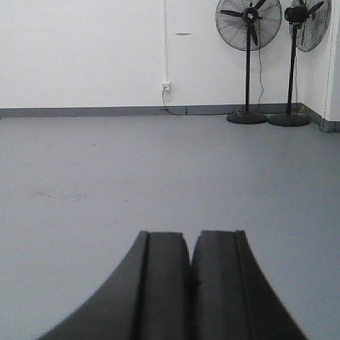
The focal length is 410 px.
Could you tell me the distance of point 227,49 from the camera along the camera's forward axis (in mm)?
3935

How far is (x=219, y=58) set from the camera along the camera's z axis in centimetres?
396.3

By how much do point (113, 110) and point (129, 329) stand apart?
4.182m

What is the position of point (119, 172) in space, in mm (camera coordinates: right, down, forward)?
(-323, 16, 2716)

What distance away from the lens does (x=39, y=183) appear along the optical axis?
2.579 meters

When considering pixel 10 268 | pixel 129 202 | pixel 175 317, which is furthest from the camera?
pixel 129 202

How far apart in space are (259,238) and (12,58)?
323.0 centimetres

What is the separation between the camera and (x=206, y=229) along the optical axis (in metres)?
1.897

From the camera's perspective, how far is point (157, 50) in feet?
13.040

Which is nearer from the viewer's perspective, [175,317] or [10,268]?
[175,317]

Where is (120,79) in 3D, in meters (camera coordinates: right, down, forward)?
(-0.483, -0.891, 4.087)

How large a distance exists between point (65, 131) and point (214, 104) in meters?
1.460

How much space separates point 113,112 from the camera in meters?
4.190

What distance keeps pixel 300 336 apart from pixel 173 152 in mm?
2966

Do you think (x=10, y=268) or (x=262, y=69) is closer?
(x=10, y=268)

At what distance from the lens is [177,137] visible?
11.244ft

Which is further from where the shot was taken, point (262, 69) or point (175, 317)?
point (262, 69)

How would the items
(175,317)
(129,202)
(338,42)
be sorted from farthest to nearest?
(338,42) > (129,202) > (175,317)

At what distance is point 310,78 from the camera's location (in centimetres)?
379.9

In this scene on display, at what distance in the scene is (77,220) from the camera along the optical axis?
2.121 meters

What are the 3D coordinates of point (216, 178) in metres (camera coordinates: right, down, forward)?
(0.293, 0.053, 2.565)

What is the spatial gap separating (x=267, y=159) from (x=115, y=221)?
49.74 inches

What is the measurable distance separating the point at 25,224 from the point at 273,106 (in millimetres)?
2784
